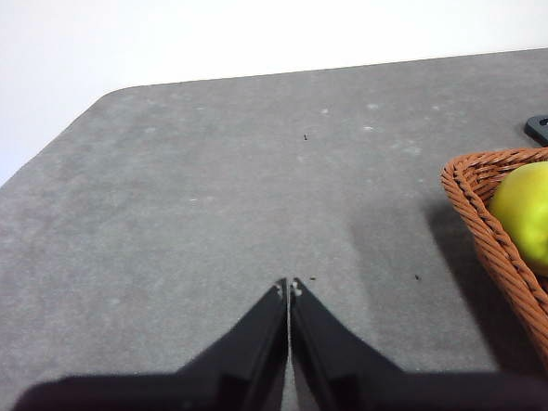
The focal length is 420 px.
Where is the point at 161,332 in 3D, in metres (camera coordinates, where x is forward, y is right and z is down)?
(0.279, -0.074, 0.083)

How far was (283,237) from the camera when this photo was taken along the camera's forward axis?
0.35 meters

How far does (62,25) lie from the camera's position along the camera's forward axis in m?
0.70

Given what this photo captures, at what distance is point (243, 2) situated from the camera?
2.244 feet

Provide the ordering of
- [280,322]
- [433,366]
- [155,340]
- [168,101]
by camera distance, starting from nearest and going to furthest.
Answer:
[280,322]
[433,366]
[155,340]
[168,101]

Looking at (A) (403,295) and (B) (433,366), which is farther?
(A) (403,295)

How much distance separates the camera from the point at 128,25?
2.296ft

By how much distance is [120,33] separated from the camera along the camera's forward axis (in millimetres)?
707

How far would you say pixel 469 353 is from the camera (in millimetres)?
241

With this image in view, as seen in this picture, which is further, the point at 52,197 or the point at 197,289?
the point at 52,197

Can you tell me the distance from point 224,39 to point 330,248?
1.675ft

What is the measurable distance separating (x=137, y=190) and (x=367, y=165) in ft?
0.79

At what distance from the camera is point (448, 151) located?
444 mm

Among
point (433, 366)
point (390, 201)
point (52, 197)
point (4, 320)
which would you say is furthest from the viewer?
point (52, 197)

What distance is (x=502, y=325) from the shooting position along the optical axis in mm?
254

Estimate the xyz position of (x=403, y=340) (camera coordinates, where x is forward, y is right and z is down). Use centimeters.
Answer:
(25.3, 7.8, 8.2)

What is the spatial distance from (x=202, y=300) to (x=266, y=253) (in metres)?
0.06

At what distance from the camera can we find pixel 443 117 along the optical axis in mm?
519

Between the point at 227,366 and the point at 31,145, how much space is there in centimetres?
86.3

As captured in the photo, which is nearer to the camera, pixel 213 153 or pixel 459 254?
pixel 459 254

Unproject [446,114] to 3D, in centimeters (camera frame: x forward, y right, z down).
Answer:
(52.6, 21.7, -11.5)

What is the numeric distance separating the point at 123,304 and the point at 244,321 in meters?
0.23

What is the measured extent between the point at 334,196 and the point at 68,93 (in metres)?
0.59
